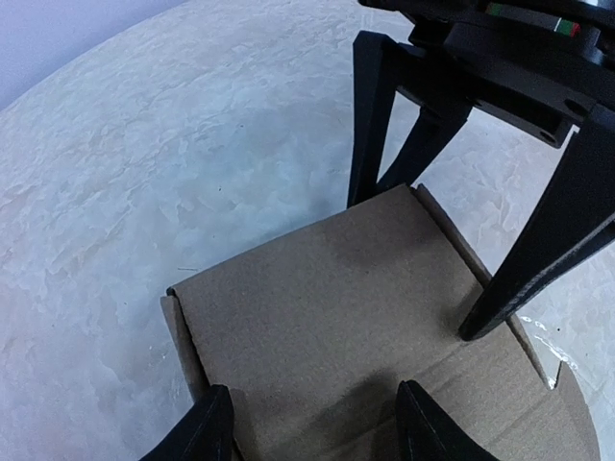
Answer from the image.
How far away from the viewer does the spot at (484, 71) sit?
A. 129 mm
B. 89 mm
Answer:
B. 89 mm
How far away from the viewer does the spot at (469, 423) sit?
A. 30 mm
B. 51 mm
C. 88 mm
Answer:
C. 88 mm
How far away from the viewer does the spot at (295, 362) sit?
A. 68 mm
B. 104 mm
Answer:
B. 104 mm
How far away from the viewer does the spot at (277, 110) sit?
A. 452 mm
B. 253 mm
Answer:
B. 253 mm
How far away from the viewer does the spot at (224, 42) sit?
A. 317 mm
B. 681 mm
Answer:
A. 317 mm
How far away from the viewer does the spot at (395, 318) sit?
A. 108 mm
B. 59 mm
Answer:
A. 108 mm
